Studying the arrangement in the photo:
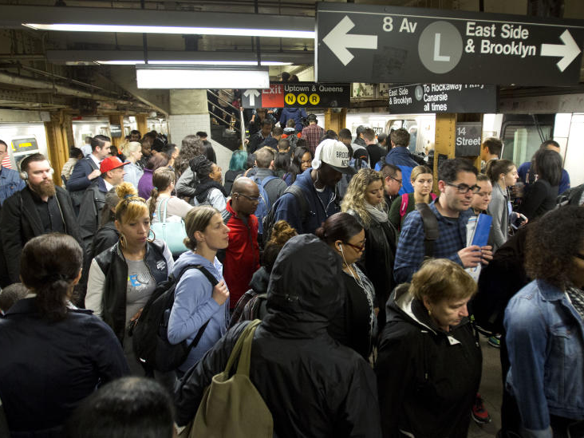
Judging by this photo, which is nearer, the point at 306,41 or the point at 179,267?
the point at 179,267

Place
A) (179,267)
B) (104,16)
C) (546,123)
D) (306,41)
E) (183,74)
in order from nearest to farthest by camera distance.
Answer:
(179,267)
(104,16)
(183,74)
(546,123)
(306,41)

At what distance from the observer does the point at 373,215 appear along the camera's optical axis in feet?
11.3

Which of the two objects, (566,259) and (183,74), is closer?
(566,259)

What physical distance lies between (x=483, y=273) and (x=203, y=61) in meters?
4.59

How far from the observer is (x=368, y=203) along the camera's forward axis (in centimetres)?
360

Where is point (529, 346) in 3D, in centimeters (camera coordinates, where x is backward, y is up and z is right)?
(-180, -58, 108)

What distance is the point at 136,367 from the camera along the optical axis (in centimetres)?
298

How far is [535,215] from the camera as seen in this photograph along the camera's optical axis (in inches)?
188

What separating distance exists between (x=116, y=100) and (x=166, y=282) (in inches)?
564

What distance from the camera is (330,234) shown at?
251 cm

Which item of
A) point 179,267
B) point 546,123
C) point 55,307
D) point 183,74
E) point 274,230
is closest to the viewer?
point 55,307

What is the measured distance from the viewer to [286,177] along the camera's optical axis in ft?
21.0

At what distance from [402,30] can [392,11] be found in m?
0.15

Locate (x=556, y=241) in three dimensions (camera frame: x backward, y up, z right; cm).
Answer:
(-186, -10, 124)

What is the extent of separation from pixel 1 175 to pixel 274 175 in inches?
128

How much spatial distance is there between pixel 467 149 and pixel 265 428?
574 centimetres

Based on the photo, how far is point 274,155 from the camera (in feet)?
21.8

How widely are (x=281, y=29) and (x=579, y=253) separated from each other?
3323 mm

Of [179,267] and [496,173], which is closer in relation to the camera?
[179,267]

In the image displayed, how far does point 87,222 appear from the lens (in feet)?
15.8

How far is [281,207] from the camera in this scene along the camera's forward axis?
3865 millimetres

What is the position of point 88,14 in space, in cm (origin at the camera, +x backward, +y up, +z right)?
(-377, 185, -184)
